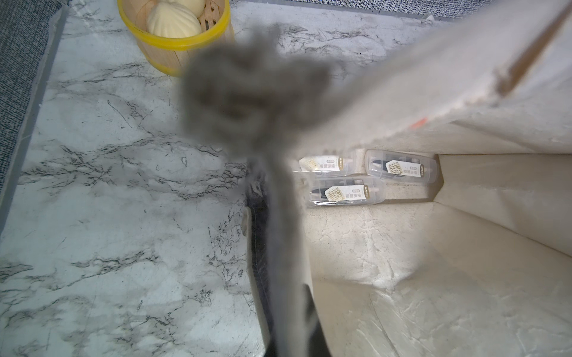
Give the depth of the spot at pixel (121, 102) relative to the camera.
Answer:
314 millimetres.
Estimate the camera's range to the spot at pixel (63, 197).
Answer:
266 millimetres.
how far between the spot at pixel (433, 296) and the spot at pixel (177, 129)
Answer:
401 millimetres.
Distance of the spot at pixel (123, 269) from the lens?
Answer:
254 millimetres.
What's the camera's distance to the spot at pixel (177, 129)?
Answer:
316 millimetres.
Find which of the spot at pixel (109, 344) and the spot at pixel (98, 114) lies farther from the camera.
Answer:
The spot at pixel (98, 114).
